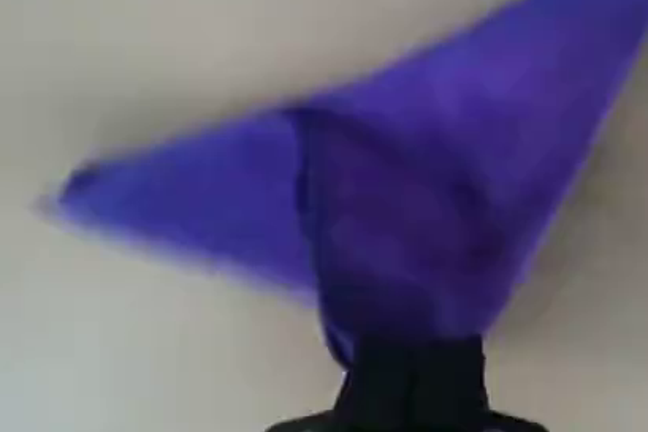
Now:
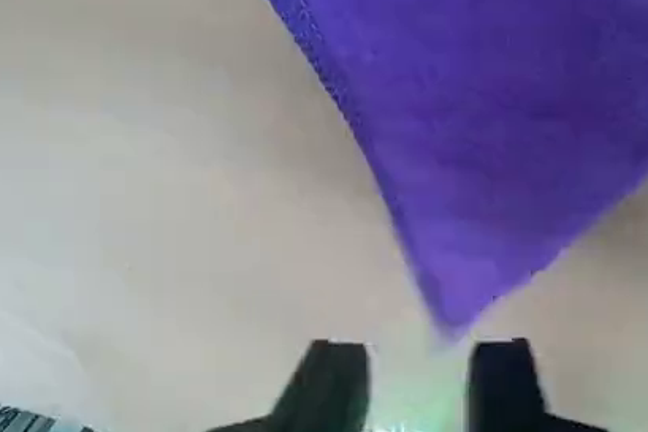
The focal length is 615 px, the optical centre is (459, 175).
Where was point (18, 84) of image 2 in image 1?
[15, 388]
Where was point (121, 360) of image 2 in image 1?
out of view
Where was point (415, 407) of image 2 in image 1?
out of view
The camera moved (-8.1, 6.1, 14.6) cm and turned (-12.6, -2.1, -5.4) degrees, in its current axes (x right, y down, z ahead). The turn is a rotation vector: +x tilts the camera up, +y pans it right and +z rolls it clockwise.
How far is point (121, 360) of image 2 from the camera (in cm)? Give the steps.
Match in image 1: out of view, so can't triangulate
Estimated depth ≈ 48.0 cm
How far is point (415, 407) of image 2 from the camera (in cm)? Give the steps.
Match in image 1: out of view, so can't triangulate
Estimated depth ≈ 39.3 cm
